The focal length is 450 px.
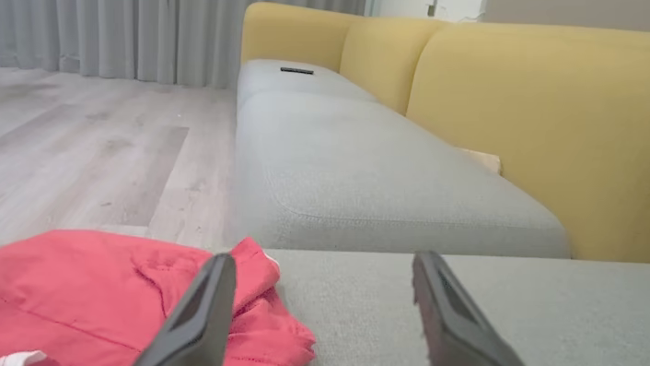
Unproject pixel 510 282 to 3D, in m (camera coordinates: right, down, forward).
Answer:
(0.201, 0.108, 0.480)

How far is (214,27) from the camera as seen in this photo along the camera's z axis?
11.669ft

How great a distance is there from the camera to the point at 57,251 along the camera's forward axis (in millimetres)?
292

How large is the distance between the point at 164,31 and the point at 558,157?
3.267 meters

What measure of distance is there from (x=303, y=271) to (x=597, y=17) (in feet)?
4.183

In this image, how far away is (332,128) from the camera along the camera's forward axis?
1.086 metres

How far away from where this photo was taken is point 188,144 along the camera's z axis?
2.099 meters

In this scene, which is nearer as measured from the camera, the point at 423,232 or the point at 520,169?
the point at 423,232

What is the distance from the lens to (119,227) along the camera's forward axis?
1243 millimetres

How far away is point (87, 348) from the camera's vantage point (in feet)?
0.769

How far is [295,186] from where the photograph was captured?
75.8 centimetres

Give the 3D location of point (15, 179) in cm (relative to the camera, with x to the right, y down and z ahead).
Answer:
(-102.0, -1.3, 145.9)

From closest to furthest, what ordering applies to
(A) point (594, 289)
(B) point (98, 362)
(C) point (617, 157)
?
(B) point (98, 362), (A) point (594, 289), (C) point (617, 157)

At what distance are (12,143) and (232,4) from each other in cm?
218.2

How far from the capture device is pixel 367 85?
2244 mm

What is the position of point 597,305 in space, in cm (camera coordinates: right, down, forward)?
(28.1, 12.6, 45.1)

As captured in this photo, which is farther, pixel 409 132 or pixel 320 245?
pixel 409 132

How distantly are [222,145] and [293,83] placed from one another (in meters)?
0.537

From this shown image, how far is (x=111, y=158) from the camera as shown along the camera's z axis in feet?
5.846

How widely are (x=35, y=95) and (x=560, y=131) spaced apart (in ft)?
9.044

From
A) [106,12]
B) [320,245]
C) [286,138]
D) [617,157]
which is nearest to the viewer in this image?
[320,245]

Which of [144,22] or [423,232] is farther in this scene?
[144,22]

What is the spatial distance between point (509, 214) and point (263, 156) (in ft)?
1.598
